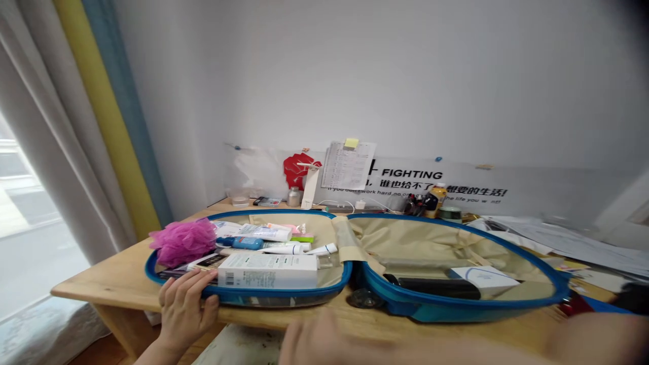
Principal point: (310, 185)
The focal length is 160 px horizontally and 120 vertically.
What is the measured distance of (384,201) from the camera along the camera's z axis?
845mm

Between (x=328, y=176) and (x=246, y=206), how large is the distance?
0.462 metres

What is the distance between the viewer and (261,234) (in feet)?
1.392

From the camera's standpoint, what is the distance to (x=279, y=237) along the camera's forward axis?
0.410 metres

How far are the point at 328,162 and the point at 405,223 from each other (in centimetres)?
46.0

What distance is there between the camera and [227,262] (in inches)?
11.01

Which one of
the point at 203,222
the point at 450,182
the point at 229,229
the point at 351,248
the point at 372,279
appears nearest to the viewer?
the point at 372,279

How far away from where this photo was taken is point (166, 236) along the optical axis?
32.4 cm

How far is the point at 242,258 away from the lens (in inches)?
11.58

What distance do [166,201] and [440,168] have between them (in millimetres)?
1349

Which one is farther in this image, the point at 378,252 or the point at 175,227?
the point at 378,252

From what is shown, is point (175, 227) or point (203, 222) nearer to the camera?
point (175, 227)

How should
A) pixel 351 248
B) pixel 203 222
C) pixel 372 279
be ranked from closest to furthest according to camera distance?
pixel 372 279
pixel 351 248
pixel 203 222

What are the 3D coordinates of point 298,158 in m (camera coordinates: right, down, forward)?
(-0.058, -0.177, 0.788)

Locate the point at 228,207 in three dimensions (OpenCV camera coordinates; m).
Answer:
(-0.393, 0.139, 0.776)

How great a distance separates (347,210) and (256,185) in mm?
553

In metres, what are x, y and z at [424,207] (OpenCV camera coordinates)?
(0.554, 0.141, 0.775)

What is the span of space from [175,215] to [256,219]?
1.930 feet

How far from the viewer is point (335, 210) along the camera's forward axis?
2.658ft

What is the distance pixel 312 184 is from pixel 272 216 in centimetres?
33.9

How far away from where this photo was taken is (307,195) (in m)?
0.812

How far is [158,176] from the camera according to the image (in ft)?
2.336

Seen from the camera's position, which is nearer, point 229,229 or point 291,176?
point 229,229
